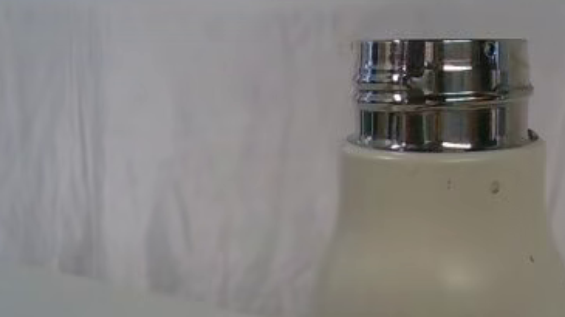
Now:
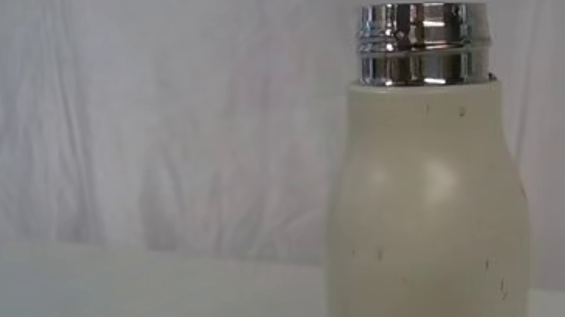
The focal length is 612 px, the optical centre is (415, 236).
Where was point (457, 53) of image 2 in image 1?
moved
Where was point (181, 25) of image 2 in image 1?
[206, 63]
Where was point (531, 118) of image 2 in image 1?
[563, 193]
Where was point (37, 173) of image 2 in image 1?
[46, 198]
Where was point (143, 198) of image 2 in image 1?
[149, 234]
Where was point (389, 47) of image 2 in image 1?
moved
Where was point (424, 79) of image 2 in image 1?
moved
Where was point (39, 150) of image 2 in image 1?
[50, 175]
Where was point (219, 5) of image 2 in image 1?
[246, 46]
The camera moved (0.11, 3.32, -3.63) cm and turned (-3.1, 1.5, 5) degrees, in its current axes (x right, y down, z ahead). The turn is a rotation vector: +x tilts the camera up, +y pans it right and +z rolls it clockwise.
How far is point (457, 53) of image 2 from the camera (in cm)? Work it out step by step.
In image 1: it moved, so can't triangulate
Estimated depth ≈ 14.6 cm
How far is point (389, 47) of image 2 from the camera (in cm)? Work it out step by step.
In image 1: it moved, so can't triangulate
Estimated depth ≈ 14.6 cm
